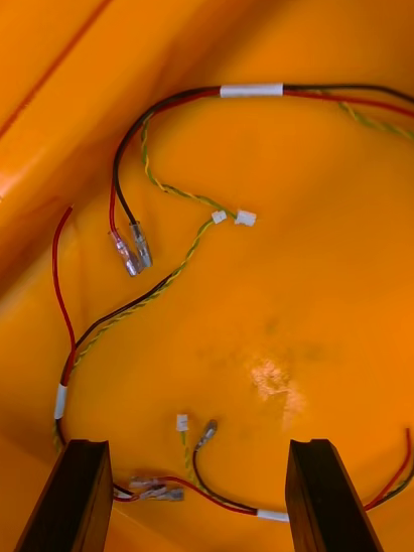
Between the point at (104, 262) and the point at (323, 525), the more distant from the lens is the point at (104, 262).
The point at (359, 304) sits 0.195 metres from the camera.
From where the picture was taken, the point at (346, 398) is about 0.221 metres away.
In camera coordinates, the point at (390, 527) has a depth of 0.253 metres.
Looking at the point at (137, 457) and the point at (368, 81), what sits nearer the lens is the point at (368, 81).
